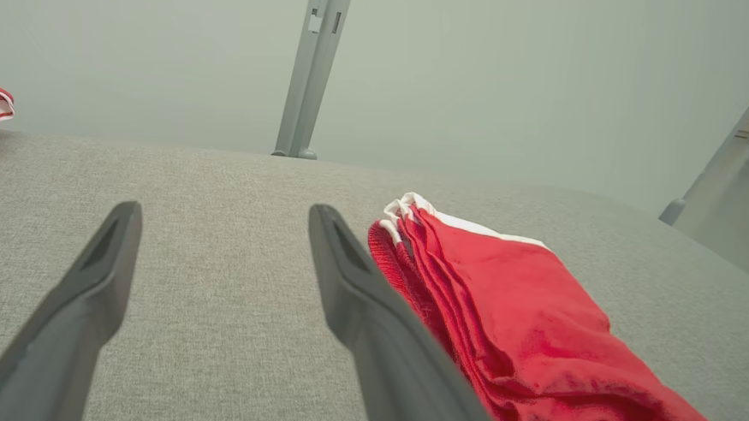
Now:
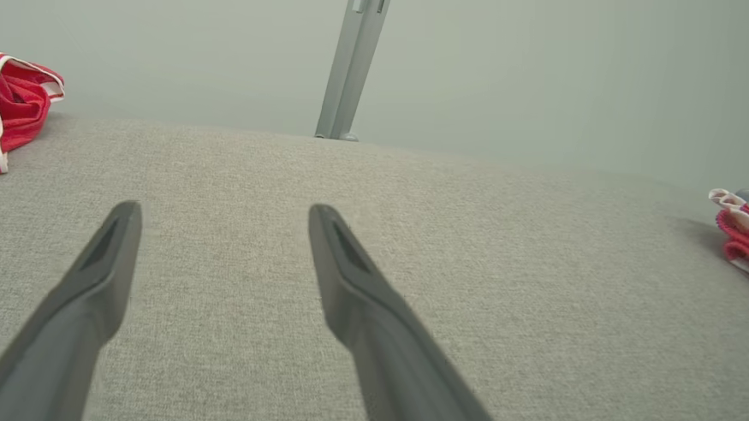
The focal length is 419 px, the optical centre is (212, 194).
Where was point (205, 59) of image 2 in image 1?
[165, 76]
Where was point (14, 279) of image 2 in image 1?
out of view
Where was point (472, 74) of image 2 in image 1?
[423, 92]
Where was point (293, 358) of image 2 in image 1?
[234, 385]
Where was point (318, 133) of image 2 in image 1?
[278, 149]
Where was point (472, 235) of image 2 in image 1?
hidden
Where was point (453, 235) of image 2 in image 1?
hidden
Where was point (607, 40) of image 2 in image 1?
[546, 61]
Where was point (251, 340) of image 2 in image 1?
[192, 368]
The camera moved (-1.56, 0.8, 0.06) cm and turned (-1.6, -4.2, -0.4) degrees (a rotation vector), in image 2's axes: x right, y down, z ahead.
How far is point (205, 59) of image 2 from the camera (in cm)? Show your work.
Match in image 1: (165, 76)
Lens distortion: small
Corrected for the turn = (165, 76) rotated by (1.6, 4.2, 0.4) degrees = (197, 64)
Parallax in x = 197 - 205 = -8 px, too small to triangulate
Depth by eye ≈ 73.2 cm
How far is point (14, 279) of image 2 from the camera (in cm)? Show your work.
Match in image 1: out of view, so can't triangulate
Depth by eye ≈ 24.2 cm
